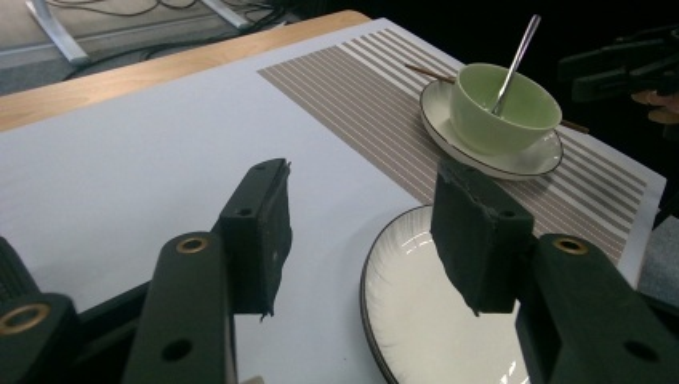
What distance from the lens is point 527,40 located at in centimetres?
42.7

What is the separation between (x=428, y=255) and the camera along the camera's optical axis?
29.5 centimetres

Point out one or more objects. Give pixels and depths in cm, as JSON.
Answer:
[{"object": "ribbed white plate", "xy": [415, 319], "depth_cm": 25.8}]

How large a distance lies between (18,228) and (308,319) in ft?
0.739

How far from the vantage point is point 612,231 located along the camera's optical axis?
1.253 ft

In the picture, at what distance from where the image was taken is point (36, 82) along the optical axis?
1.248m

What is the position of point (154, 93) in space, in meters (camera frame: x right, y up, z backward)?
(-0.204, 0.109, -0.381)

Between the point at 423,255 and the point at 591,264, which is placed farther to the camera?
the point at 423,255

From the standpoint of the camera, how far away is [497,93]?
0.436 metres

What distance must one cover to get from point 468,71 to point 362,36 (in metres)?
0.228

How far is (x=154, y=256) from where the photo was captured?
0.861 ft

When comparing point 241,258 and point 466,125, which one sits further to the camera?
point 466,125

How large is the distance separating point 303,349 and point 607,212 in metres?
0.384

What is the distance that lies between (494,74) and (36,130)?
0.490 metres

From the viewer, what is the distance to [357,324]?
0.853ft

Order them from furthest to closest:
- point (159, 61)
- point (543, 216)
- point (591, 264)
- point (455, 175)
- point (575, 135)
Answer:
point (575, 135) > point (159, 61) > point (543, 216) > point (455, 175) > point (591, 264)

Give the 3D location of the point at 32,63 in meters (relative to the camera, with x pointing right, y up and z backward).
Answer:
(-1.158, 0.487, -1.306)

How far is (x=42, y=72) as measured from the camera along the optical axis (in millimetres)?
1284
